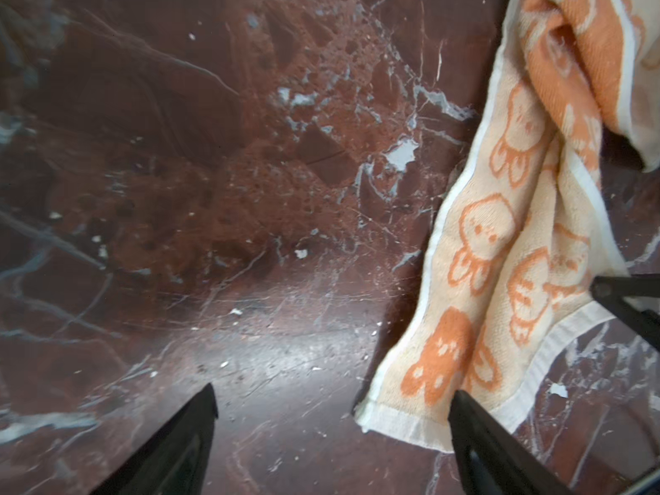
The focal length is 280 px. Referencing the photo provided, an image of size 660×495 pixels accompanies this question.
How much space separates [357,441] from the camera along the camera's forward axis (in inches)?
7.04

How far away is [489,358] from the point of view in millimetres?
179

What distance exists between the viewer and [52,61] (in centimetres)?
10.6

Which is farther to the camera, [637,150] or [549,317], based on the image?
[637,150]

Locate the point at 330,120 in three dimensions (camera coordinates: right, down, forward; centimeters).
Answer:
(0.0, -6.1, 14.5)

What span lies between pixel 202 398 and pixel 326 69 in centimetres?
14.2

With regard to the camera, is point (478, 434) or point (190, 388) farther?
point (190, 388)

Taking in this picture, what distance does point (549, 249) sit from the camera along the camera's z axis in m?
0.185

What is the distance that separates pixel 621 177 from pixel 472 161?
16.8 centimetres

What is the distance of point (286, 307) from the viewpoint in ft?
0.495

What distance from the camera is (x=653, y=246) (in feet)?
0.876

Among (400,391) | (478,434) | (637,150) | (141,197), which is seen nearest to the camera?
(478,434)

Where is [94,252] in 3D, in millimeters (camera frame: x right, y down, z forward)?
(-98, 2, 119)

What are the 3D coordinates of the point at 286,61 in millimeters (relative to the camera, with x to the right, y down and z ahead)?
(-21, -83, 134)

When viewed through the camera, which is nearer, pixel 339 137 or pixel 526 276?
pixel 339 137

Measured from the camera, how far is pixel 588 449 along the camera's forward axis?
274 mm

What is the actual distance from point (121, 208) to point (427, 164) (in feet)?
0.517

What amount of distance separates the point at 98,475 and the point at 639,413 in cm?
47.4

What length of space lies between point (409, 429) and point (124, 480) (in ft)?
0.551

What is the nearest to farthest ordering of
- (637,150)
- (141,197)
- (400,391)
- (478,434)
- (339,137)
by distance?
(478,434) < (141,197) < (339,137) < (400,391) < (637,150)

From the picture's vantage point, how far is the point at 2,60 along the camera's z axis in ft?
0.334

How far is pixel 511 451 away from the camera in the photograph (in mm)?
66
